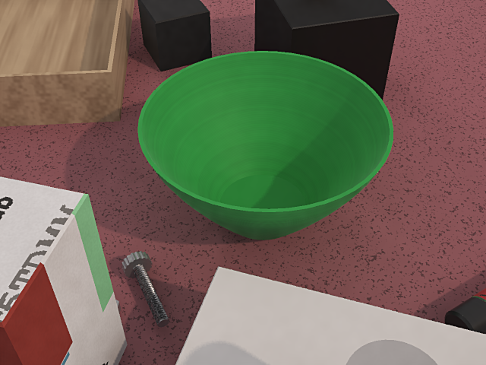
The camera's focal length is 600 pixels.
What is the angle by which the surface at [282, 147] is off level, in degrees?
54°.
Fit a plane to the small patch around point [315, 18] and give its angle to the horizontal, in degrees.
0°.
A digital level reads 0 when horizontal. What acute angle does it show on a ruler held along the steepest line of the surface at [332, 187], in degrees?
55°.
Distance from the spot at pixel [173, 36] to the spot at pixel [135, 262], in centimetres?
15.6 cm.
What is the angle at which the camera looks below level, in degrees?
44°.
